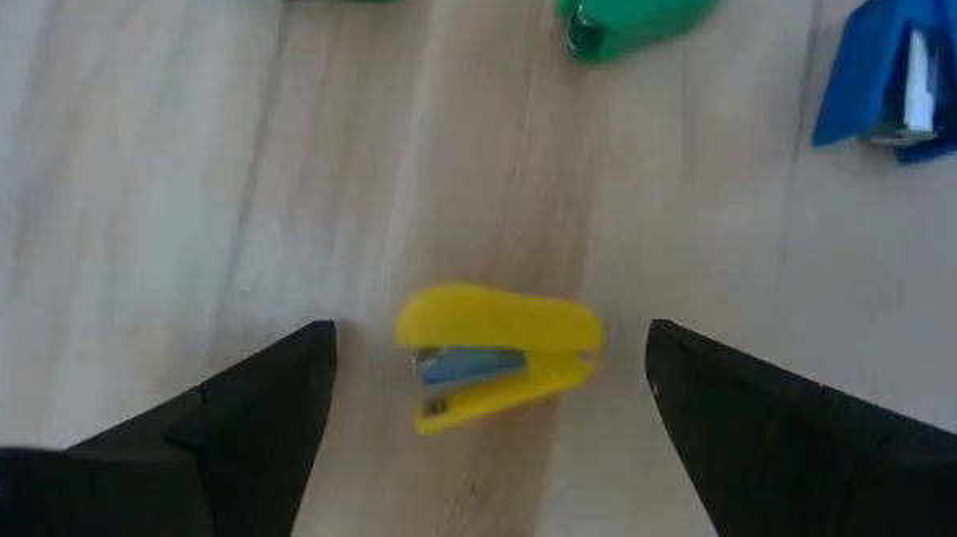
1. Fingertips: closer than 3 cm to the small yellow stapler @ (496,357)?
Yes.
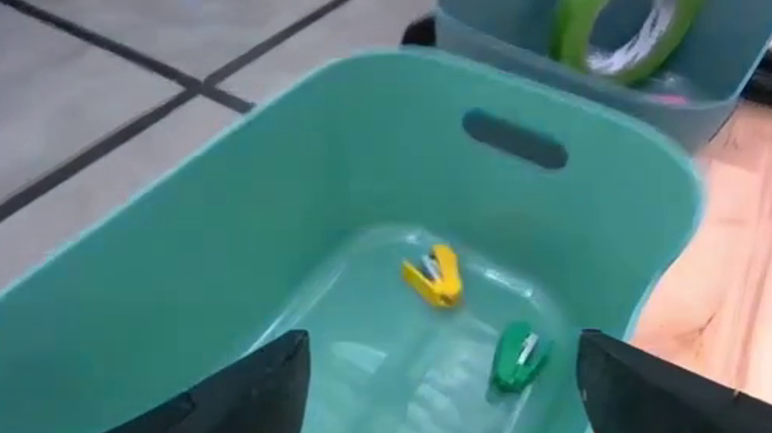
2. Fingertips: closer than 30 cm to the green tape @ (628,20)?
No.
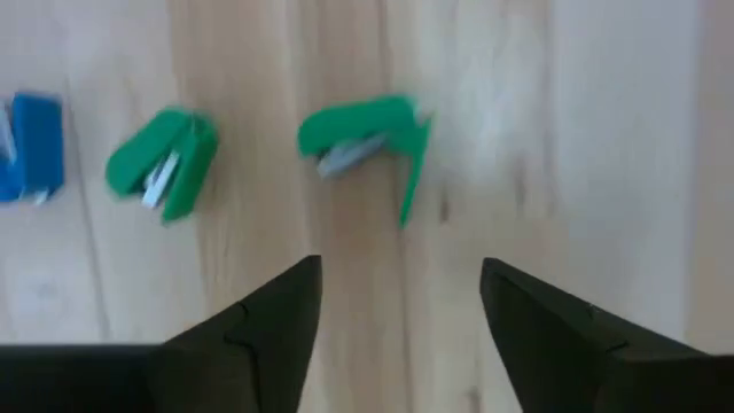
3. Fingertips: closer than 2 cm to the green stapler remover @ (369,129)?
No.
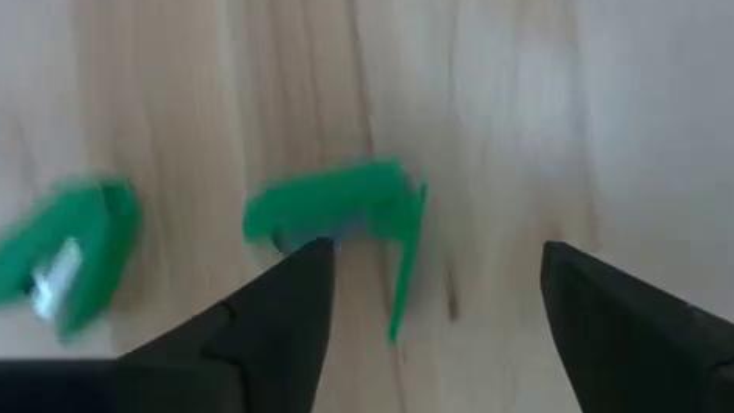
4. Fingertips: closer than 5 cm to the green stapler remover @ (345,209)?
Yes.
